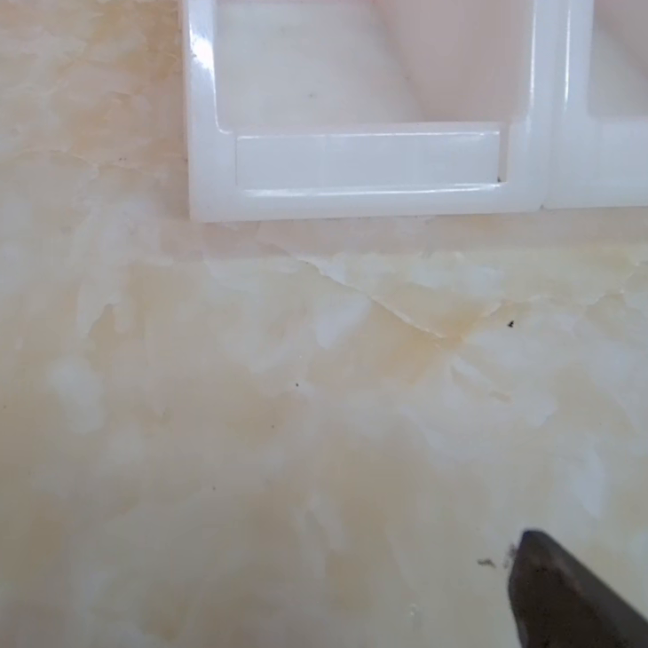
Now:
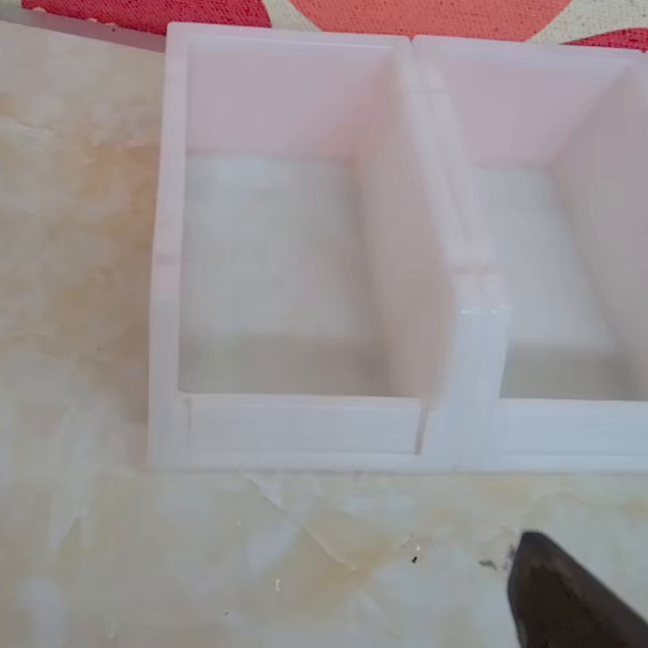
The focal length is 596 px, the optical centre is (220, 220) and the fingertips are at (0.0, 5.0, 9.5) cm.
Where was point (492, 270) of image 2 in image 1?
out of view
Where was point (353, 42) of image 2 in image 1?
out of view
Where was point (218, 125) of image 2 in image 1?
out of view
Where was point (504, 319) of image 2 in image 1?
[585, 5]
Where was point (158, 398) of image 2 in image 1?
[198, 129]
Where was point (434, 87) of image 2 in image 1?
out of view
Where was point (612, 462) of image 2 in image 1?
out of view
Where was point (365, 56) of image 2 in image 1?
out of view
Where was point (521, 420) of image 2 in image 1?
[616, 144]
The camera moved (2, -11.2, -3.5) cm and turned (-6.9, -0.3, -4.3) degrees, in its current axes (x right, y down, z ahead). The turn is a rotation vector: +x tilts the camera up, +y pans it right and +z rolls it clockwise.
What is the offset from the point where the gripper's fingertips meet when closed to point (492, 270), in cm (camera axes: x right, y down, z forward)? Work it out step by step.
Same point in image 1: out of view, so can't triangulate
Depth by eye: about 22.2 cm
Right of the camera = (x - centre x) * depth / focal length = (492 - 220) * 22.2 / 596 = 10.1 cm
Down from the camera = (y - centre y) * depth / focal length = (270 - 220) * 22.2 / 596 = 1.9 cm
From the fingertips = (right, down, depth) - fingertips = (10.1, 1.9, 22.2) - (0.0, 5.0, 9.5) = (10.1, -3.1, 12.7) cm
Between the fingers? no
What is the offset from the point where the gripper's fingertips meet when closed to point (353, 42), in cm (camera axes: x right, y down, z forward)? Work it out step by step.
Same point in image 1: out of view, so can't triangulate
Depth by eye: about 28.6 cm
Right of the camera: about 6.4 cm
Down from the camera: about -8.0 cm
From the fingertips = (right, down, depth) - fingertips = (6.4, -8.0, 28.6) - (0.0, 5.0, 9.5) = (6.4, -13.0, 19.1) cm
Between the fingers? no
